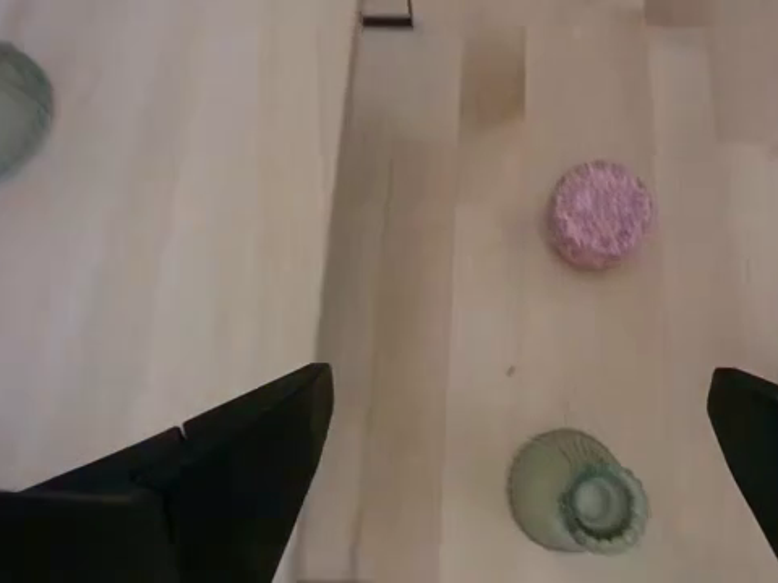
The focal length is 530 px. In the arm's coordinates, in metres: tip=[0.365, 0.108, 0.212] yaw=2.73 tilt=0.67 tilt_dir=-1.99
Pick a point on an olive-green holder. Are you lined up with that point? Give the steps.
Olive-green holder: at (577, 489)
Going straight down, the gripper lands at: (486, 441)
Offset right in the picture ~ 0.037 m
Offset up in the picture ~ -0.025 m
Picture right, in the arm's axes = (cos(yaw), sin(yaw)) = (cos(2.73), sin(2.73)) = (-0.916, 0.400)
Picture up, in the arm's axes = (-sin(yaw), cos(yaw)) = (-0.400, -0.916)
Move = offset right * picture right + offset up * picture up = 0.037 * (-0.916, 0.400) + (-0.025) * (-0.400, -0.916) = (-0.024, 0.038) m
New position = tip + move = (0.365, 0.108) + (-0.024, 0.038) = (0.341, 0.146) m
Length of the move = sqrt((-0.024)**2 + 0.038**2) = 0.045 m
Lined up (within 0.02 m)? 0.045 >= 0.02, so no
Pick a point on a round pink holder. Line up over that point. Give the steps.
Round pink holder: at (605, 214)
Going straight down, the gripper lands at: (486, 441)
Offset right in the picture ~ 0.072 m
Offset up in the picture ~ 0.131 m
Picture right, in the arm's axes = (cos(yaw), sin(yaw)) = (cos(2.73), sin(2.73)) = (-0.916, 0.400)
Picture up, in the arm's axes = (-sin(yaw), cos(yaw)) = (-0.400, -0.916)
Move = offset right * picture right + offset up * picture up = 0.072 * (-0.916, 0.400) + 0.131 * (-0.400, -0.916) = (-0.118, -0.091) m
New position = tip + move = (0.365, 0.108) + (-0.118, -0.091) = (0.247, 0.017) m
Length of the move = sqrt((-0.118)**2 + (-0.091)**2) = 0.149 m
Lined up before the move (within 0.02 m)? 0.149 >= 0.02, so no
